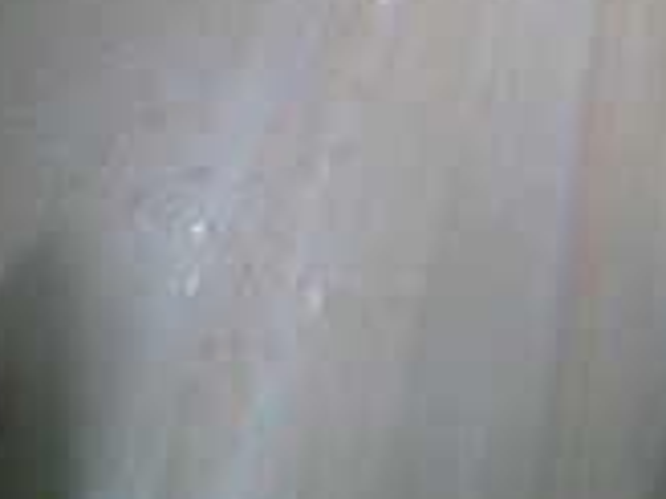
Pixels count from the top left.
The surface at (205,139) appears at a camera distance of 112 millimeters.
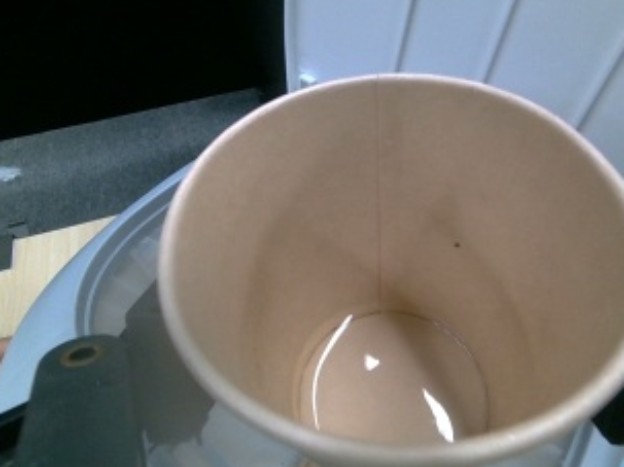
The surface at (270,52) appears at a camera distance of 1368 millimeters.
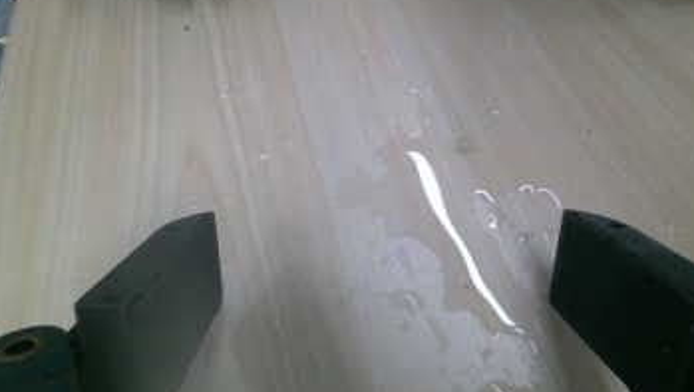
The surface at (181,259) appears at a camera distance of 75 millimeters.
